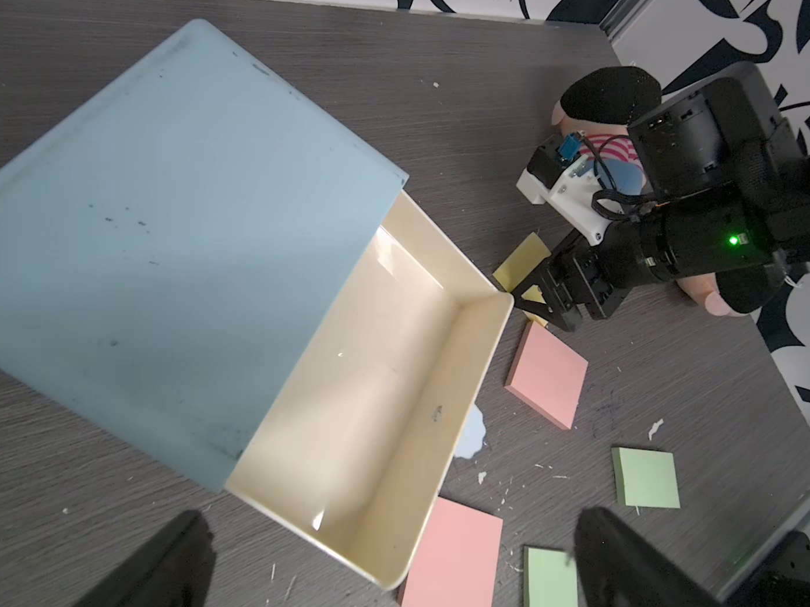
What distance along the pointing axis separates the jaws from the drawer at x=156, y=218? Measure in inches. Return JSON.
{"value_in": 3.7}
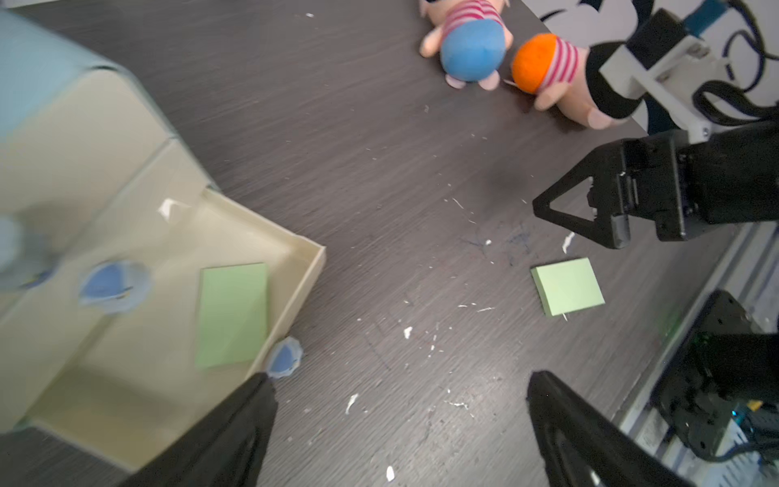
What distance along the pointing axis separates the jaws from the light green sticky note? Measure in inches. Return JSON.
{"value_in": 4.7}
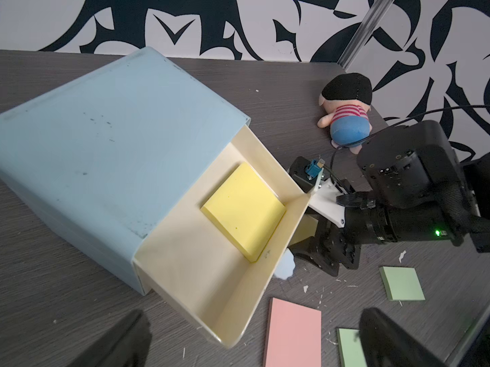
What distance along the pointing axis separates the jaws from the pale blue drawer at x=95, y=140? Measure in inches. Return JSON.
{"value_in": 4.1}
